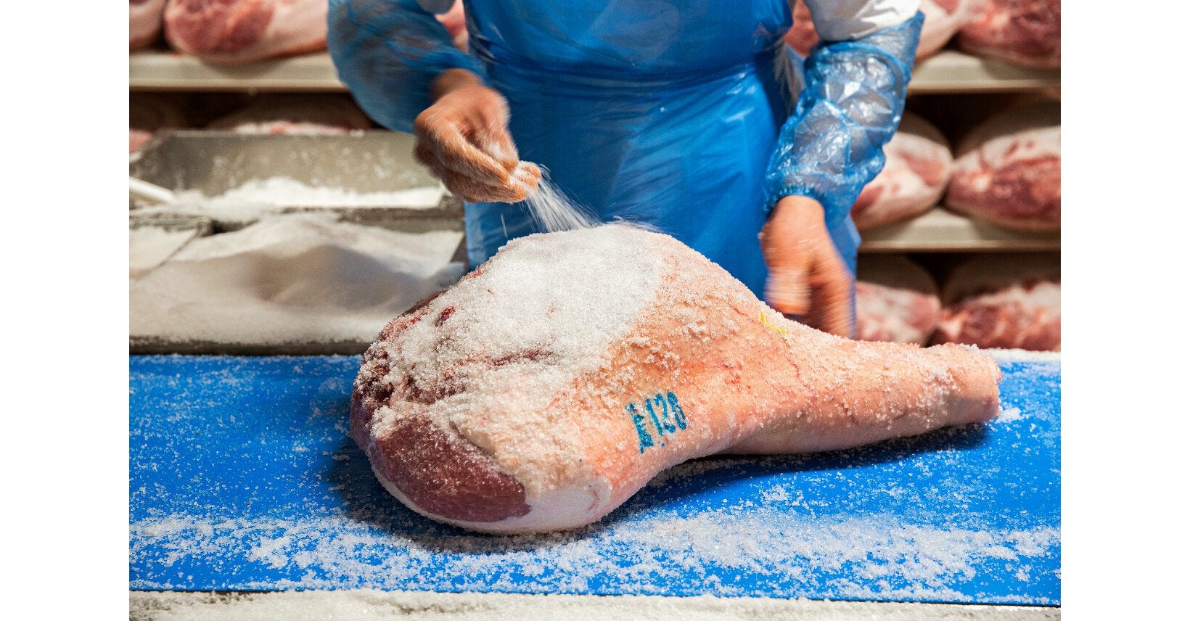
Q: From where this photo was taken, how far away is the blue plastic sleeve at (844,119)? Tell me briefly.
A: 162cm.
Q: How far does the blue plastic sleeve at (844,119) sit from the surface at (414,240)? Tell me briefly.
A: Around 65cm, point to point.
Q: Tell me: the surface at (414,240) or the surface at (506,510), which is nearer the camera? Tell me briefly.
A: I'd say the surface at (506,510).
Q: Is it the case that the surface at (863,447) lies farther from the camera than the surface at (321,257)?
A: No
Q: I'd like to know the distance between the surface at (863,447) and the surface at (506,510). Tell me briefly.
A: 37cm
